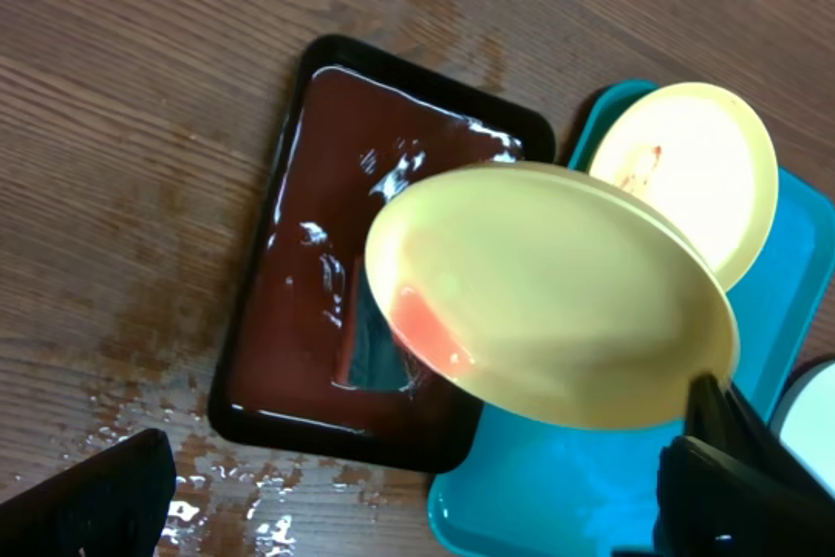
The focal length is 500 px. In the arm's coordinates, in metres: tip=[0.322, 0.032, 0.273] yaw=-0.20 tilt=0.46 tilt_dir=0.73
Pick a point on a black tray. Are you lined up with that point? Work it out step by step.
Black tray: at (310, 279)
Where the gripper would land: (308, 292)
Offset right in the picture: about 0.001 m
Offset up in the picture: about 0.009 m
Picture right, in the arm's axes = (cos(yaw), sin(yaw)) = (cos(-0.20), sin(-0.20)) = (0.980, -0.199)
Picture up, in the arm's axes = (-sin(yaw), cos(yaw)) = (0.199, 0.980)
Move = offset right * picture right + offset up * picture up = 0.001 * (0.980, -0.199) + 0.009 * (0.199, 0.980) = (0.003, 0.009) m
Target = tip + move = (0.322, 0.032) + (0.003, 0.009) = (0.325, 0.041) m
Distance to move = sqrt(0.003^2 + 0.009^2) = 0.009 m
Lined up (within 0.02 m)? 0.009 < 0.02, so yes
